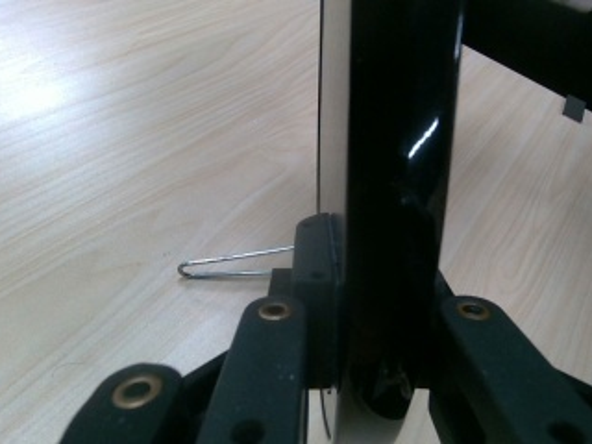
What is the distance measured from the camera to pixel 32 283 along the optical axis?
0.199 m

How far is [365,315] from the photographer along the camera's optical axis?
0.066 m

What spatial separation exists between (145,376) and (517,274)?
0.255 meters

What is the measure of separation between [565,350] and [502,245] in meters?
0.075

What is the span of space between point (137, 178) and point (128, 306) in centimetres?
8.6

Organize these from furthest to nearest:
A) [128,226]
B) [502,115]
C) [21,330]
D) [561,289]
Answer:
[502,115], [561,289], [128,226], [21,330]

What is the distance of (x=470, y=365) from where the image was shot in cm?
6.0

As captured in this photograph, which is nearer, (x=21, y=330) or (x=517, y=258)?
(x=21, y=330)

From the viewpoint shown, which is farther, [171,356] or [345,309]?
[171,356]

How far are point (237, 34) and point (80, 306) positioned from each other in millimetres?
287

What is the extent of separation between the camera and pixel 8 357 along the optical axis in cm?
17.7

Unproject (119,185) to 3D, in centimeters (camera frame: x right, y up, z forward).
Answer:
(-10.6, 2.2, 24.5)

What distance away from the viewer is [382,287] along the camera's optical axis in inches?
2.54

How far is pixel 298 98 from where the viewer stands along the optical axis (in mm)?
331

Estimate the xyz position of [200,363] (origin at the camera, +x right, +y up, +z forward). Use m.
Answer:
(-0.044, -0.066, 0.189)

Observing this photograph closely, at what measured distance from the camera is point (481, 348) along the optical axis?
0.062m

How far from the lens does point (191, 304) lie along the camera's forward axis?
20.6cm

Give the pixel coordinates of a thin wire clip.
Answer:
(230,261)
